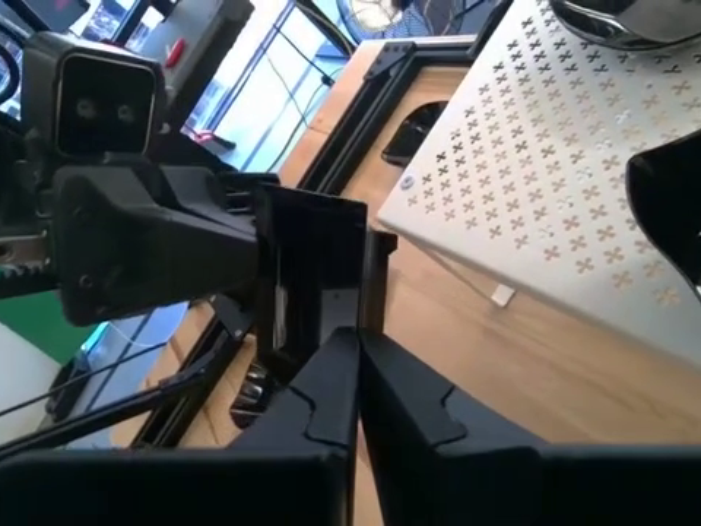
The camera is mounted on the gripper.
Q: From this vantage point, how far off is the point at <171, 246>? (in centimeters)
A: 16.3
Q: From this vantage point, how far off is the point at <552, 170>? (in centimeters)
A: 23.7
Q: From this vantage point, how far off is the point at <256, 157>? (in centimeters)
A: 291.6
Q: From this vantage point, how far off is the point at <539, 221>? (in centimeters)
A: 22.9
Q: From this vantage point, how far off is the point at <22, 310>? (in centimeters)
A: 283.1
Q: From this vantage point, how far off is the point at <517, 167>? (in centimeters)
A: 25.2
